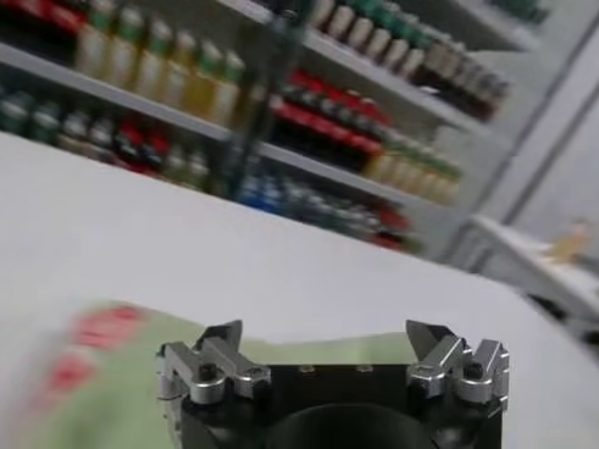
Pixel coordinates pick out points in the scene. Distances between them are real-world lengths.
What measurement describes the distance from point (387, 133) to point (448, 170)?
31.3 cm

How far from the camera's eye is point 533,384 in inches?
20.30

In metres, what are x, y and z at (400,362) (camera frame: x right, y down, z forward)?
(0.108, 0.147, 0.425)

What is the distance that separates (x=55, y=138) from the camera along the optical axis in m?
1.13

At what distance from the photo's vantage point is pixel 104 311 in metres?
0.31

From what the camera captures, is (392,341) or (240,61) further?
(240,61)

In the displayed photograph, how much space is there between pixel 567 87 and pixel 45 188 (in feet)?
9.40

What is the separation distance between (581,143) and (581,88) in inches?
14.08

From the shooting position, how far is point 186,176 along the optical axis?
128.3 centimetres

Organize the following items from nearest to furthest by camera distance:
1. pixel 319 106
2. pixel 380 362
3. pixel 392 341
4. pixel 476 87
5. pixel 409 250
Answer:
pixel 380 362 < pixel 392 341 < pixel 319 106 < pixel 476 87 < pixel 409 250

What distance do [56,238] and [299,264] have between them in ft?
0.89

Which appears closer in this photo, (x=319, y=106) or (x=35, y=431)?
(x=35, y=431)

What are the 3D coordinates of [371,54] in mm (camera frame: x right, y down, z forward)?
(235, -554, 1317)

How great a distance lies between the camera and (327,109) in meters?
1.34

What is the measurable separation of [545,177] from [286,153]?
2124 mm

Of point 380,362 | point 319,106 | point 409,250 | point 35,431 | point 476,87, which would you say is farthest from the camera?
point 409,250

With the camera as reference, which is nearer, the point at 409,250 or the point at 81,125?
the point at 81,125

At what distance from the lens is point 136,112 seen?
4.350 ft

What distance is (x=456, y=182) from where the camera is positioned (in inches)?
63.47

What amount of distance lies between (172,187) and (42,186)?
0.16 meters

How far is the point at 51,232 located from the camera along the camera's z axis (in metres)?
0.36

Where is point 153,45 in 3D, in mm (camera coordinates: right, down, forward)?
(-400, -487, 1105)

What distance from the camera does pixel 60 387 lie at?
24.0 centimetres
